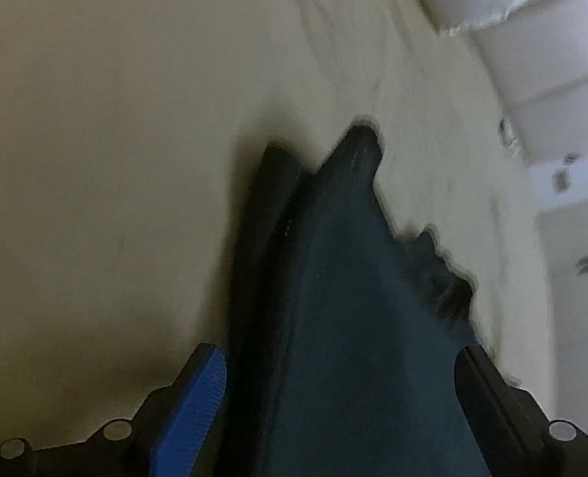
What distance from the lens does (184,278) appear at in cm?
15.7

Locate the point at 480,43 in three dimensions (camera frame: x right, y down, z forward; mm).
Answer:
(793, -869, 1454)

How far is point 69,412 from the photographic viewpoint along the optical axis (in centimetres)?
10.3

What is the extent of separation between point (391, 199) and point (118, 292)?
26.0 centimetres

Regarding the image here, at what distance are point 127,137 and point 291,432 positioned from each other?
5.69 inches

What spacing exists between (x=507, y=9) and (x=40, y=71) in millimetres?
1061

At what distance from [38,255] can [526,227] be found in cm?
138.2

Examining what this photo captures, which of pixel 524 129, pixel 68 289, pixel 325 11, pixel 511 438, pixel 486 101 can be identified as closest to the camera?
pixel 511 438

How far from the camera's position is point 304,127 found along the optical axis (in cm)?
25.5

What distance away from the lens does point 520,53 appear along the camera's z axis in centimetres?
143.8

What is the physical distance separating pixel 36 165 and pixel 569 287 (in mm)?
2566

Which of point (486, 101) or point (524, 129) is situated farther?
point (524, 129)

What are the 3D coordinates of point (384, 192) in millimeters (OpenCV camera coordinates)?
(77, -39, 330)

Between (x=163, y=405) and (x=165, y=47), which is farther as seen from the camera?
(x=165, y=47)

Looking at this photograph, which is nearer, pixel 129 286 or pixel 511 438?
pixel 511 438

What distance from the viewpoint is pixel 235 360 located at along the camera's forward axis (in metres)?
0.160

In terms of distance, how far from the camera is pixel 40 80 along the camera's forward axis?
11.8 cm

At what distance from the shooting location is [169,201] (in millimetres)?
159

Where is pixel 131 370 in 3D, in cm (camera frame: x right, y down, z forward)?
(-5.8, 4.5, 12.6)

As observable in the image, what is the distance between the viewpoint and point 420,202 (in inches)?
15.70

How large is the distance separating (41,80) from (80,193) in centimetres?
4.7

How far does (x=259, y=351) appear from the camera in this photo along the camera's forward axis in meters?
0.160

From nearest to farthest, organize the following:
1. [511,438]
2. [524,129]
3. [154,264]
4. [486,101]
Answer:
[511,438]
[154,264]
[486,101]
[524,129]
